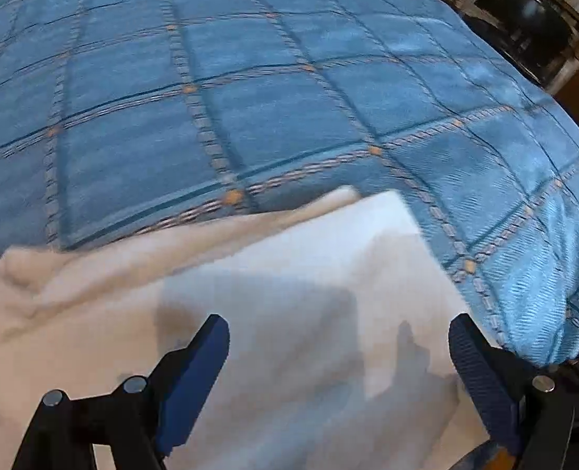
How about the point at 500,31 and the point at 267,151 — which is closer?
the point at 267,151

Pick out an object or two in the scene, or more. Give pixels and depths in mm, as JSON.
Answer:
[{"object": "white pants", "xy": [288, 320], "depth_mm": 156}, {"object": "blue checked bedspread", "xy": [246, 101], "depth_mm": 268}, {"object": "black chair", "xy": [534, 22], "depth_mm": 1009}]

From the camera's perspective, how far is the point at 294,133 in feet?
0.846

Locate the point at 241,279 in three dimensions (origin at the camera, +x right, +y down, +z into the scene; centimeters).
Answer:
(-2.3, 2.1, 15.1)

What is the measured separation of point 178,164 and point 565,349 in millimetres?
375

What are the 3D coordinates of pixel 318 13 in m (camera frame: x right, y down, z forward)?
(0.030, -0.325, 0.389)

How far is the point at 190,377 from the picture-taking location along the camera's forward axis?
0.085 meters

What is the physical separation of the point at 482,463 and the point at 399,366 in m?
0.102

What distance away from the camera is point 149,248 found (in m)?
0.160

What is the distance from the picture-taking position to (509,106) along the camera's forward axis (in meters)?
0.363

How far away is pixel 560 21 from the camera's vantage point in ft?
3.040

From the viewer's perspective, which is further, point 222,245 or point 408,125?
point 408,125

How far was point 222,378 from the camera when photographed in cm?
13.7

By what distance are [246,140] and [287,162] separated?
3.9 cm

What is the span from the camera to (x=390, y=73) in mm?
339

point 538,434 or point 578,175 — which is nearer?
point 538,434

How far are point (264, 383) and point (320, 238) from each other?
8.0 cm

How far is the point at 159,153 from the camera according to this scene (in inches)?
8.79
